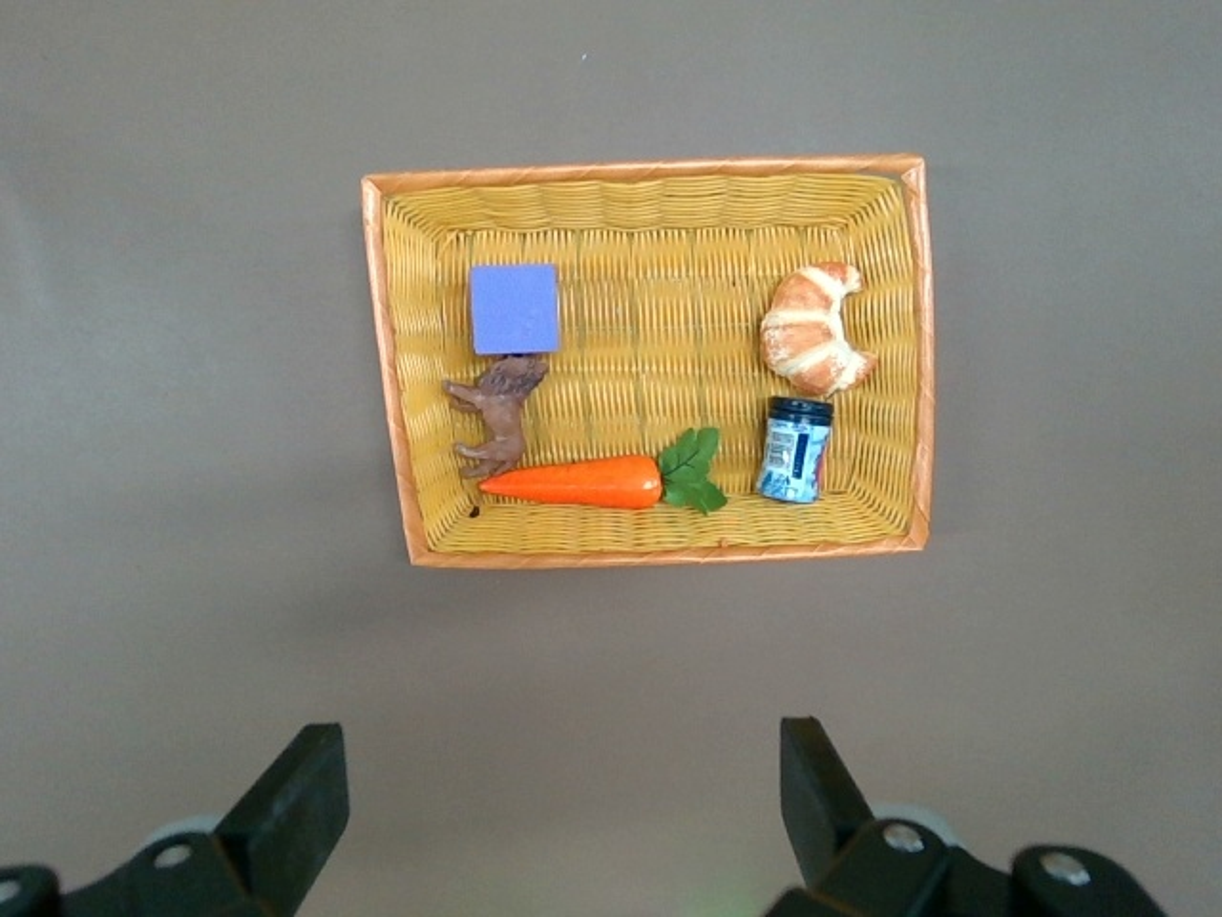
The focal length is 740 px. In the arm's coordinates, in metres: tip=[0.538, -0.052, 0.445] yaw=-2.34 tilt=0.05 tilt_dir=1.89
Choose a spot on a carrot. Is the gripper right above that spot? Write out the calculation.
Carrot: pixel (625, 482)
Going straight down, the gripper lands at: (609, 447)
Gap right in the picture ~ 0.012 m
Gap up in the picture ~ -0.024 m
Picture right, in the arm's axes = (cos(yaw), sin(yaw)) = (cos(-2.34), sin(-2.34)) = (-0.696, -0.718)
Picture up, in the arm's axes = (-sin(yaw), cos(yaw)) = (0.718, -0.696)
Move = gap right * picture right + gap up * picture up = 0.012 * (-0.696, -0.718) + (-0.024) * (0.718, -0.696) = (-0.026, 0.008) m
Target = tip + move = (0.538, -0.052) + (-0.026, 0.008) = (0.512, -0.044) m
Length of the move = sqrt((-0.026)**2 + 0.008**2) = 0.027 m
Lined up (within 0.02 m)? 0.027 >= 0.02, so no
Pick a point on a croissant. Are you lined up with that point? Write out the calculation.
Croissant: pixel (804, 344)
Going straight down, the gripper lands at: (609, 447)
Gap right in the picture ~ 0.148 m
Gap up in the picture ~ 0.080 m
Picture right, in the arm's axes = (cos(yaw), sin(yaw)) = (cos(-2.34), sin(-2.34)) = (-0.696, -0.718)
Picture up, in the arm's axes = (-sin(yaw), cos(yaw)) = (0.718, -0.696)
Move = gap right * picture right + gap up * picture up = 0.148 * (-0.696, -0.718) + 0.080 * (0.718, -0.696) = (-0.046, -0.162) m
Target = tip + move = (0.538, -0.052) + (-0.046, -0.162) = (0.492, -0.214) m
Length of the move = sqrt((-0.046)**2 + (-0.162)**2) = 0.168 m
Lined up (within 0.02 m)? 0.168 >= 0.02, so no
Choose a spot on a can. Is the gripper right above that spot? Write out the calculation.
Can: pixel (799, 425)
Going straight down, the gripper lands at: (609, 447)
Gap right in the picture ~ 0.145 m
Gap up in the picture ~ 0.021 m
Picture right, in the arm's axes = (cos(yaw), sin(yaw)) = (cos(-2.34), sin(-2.34)) = (-0.696, -0.718)
Picture up, in the arm's axes = (-sin(yaw), cos(yaw)) = (0.718, -0.696)
Move = gap right * picture right + gap up * picture up = 0.145 * (-0.696, -0.718) + 0.021 * (0.718, -0.696) = (-0.086, -0.119) m
Target = tip + move = (0.538, -0.052) + (-0.086, -0.119) = (0.452, -0.171) m
Length of the move = sqrt((-0.086)**2 + (-0.119)**2) = 0.147 m
Lined up (within 0.02 m)? 0.147 >= 0.02, so no
